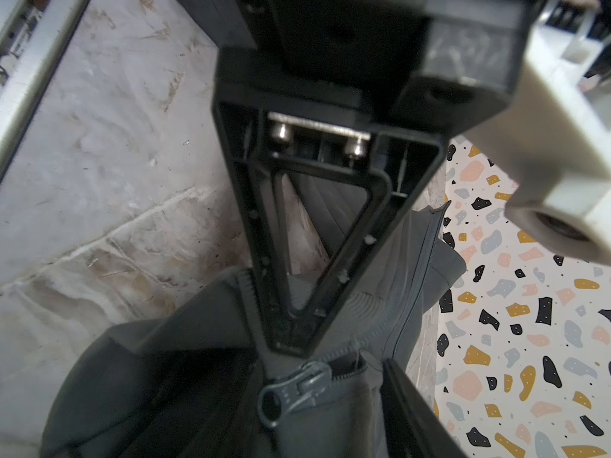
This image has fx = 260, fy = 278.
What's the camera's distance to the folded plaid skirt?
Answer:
Not in view
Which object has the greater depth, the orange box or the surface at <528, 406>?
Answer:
Not in frame
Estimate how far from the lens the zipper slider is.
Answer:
Approximately 8.9 cm
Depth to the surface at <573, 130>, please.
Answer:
Approximately 6.3 cm
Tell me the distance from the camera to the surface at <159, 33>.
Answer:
Approximately 20.8 cm
